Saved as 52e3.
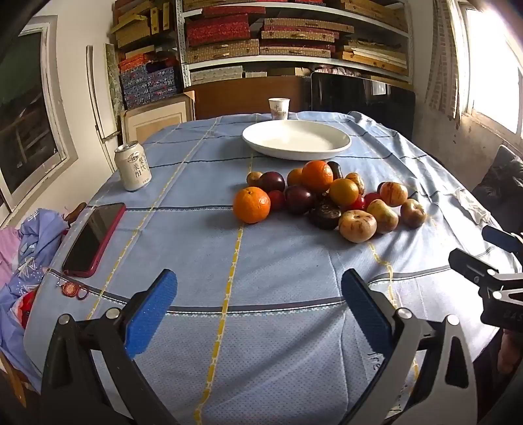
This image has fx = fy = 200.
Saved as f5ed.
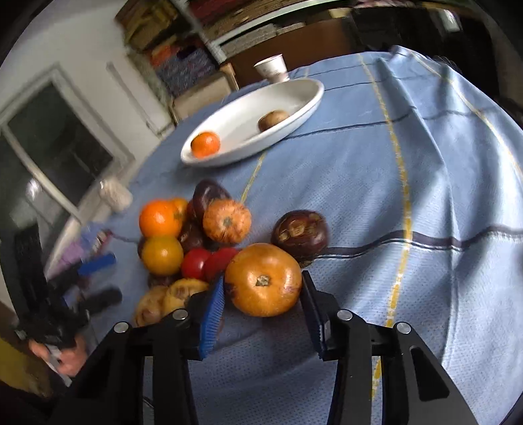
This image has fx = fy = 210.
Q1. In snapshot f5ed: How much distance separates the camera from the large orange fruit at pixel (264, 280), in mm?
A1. The depth is 104 millimetres.

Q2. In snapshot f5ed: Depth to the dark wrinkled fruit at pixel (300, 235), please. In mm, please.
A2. Roughly 130 millimetres from the viewpoint.

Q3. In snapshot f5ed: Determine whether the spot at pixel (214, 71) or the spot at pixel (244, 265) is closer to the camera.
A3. It's the spot at pixel (244, 265).

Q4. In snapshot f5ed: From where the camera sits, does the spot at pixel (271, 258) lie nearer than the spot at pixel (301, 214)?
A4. yes

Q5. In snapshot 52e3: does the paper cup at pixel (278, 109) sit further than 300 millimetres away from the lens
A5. yes

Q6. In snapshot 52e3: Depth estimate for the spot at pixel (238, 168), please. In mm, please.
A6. I'd estimate 383 millimetres.

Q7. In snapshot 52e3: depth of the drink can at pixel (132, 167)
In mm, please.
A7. Somewhere near 322 millimetres.

